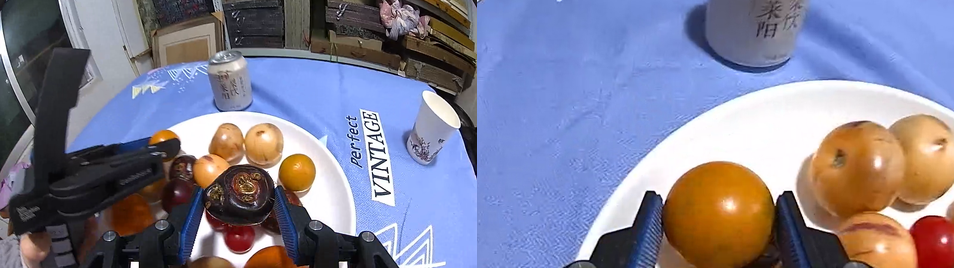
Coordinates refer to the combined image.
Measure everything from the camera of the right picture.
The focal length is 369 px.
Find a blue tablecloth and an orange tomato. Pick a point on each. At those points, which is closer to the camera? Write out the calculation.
Blue tablecloth: at (483, 107), depth ≈ 19.1 cm
Orange tomato: at (717, 214), depth ≈ 11.0 cm
Compare the depths: 11.0 < 19.1
Closer: orange tomato
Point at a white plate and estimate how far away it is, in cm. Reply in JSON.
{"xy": [771, 112], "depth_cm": 17.2}
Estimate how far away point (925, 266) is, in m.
0.132
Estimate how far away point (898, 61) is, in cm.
25.1
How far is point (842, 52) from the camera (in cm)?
25.5
